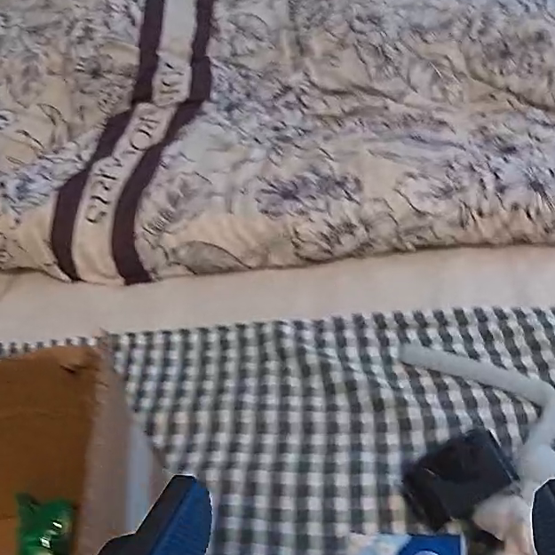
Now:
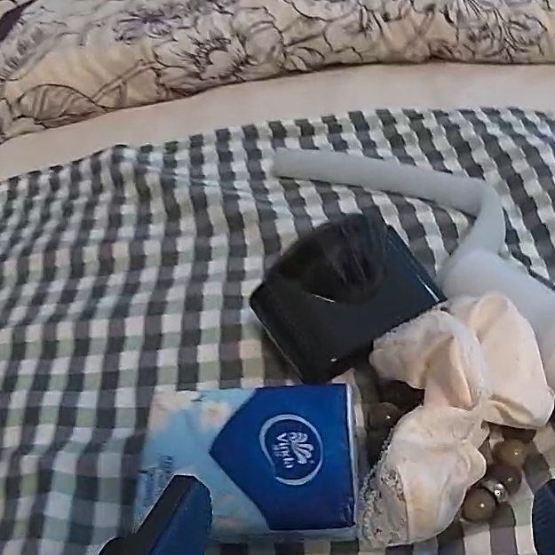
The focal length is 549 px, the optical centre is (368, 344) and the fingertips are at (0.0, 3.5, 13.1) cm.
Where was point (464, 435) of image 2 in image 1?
out of view
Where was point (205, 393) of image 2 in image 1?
[378, 536]
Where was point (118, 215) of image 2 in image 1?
[287, 386]
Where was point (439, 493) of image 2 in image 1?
out of view
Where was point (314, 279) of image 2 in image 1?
[441, 468]
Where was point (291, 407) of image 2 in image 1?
[431, 547]
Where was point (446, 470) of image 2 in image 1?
out of view
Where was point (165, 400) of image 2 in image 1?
[354, 538]
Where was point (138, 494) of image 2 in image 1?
out of view
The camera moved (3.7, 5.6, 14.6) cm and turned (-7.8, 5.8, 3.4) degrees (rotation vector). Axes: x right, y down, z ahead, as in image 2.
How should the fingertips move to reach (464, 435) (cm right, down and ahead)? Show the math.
In image 1: out of view, so can't triangulate
Depth ≈ 16.3 cm
Right of the camera = (x - centre x) × depth / focal length = (464 - 368) × 16.3 / 549 = 2.9 cm
Down from the camera = (y - centre y) × depth / focal length = (435 - 344) × 16.3 / 549 = 2.7 cm
From the fingertips = (right, down, depth) - fingertips = (2.9, 2.7, 16.3) - (0.0, 3.5, 13.1) = (2.9, -0.8, 3.2) cm
If I closed now, would that point be between the fingertips? no
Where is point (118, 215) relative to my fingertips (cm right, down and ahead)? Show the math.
In image 1: (287, 386)
Lens distortion: too large to triangulate
Depth ≈ 29.7 cm
Right of the camera ≈ -14.9 cm
Down from the camera ≈ -7.7 cm
From the fingertips = (right, down, depth) - fingertips = (-14.9, -7.7, 29.7) - (0.0, 3.5, 13.1) = (-14.9, -11.2, 16.6) cm
If I closed now, would that point be between the fingertips? no
